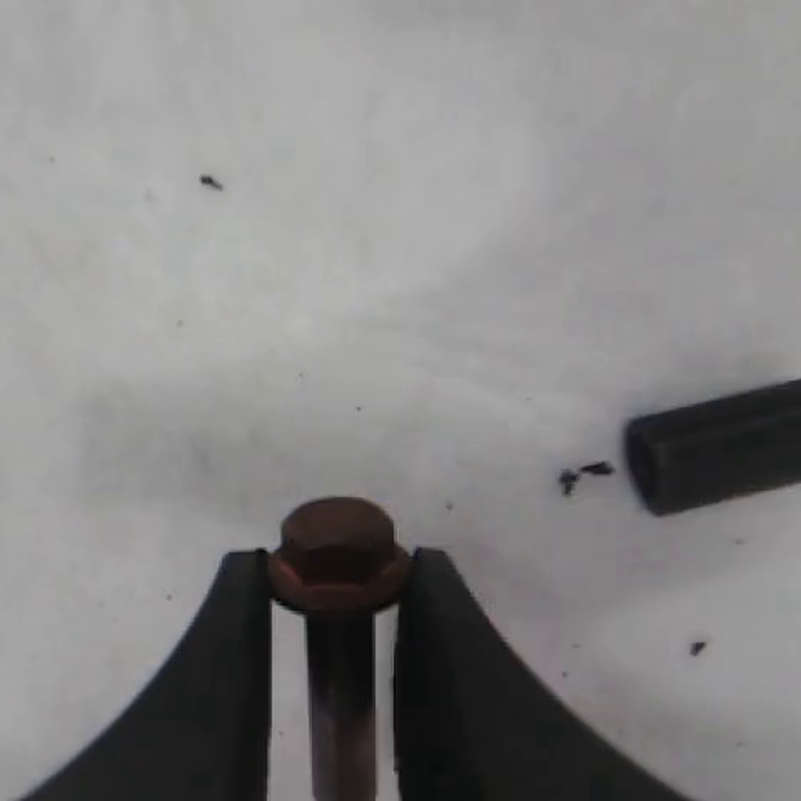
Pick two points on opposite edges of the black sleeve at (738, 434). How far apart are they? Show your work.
Physical span ≈ 1.8 cm
Edges: (730, 396), (752, 492)
Span in the image = sqrt((752 - 730)^2 + (492 - 396)^2) = 98 px
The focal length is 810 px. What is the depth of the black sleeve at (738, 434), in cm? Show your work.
Depth = focal length * physical span / span in the image = 810 * 1.8 / 98 = 14.9 cm
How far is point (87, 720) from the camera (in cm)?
16.6
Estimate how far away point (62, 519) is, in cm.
16.1
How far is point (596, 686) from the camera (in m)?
0.172
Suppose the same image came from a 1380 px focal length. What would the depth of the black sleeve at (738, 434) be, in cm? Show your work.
Depth = focal length * physical span / span in the image = 1380 * 1.8 / 98 = 25.3 cm
